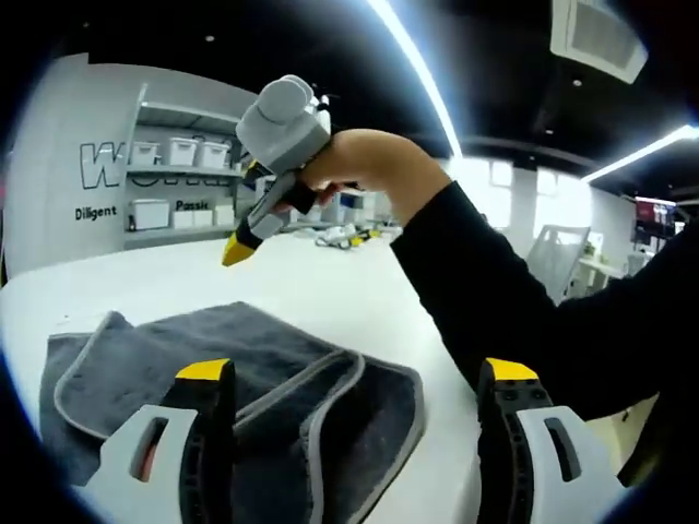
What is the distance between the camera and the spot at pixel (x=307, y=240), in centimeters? 119.5 cm
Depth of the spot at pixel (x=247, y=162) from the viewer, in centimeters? 265.4 cm
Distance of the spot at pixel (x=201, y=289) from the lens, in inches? 15.7 in
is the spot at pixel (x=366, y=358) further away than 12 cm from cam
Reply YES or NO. YES
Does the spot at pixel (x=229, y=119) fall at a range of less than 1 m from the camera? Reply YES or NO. NO
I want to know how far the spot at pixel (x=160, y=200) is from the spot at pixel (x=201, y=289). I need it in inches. 78.5 in
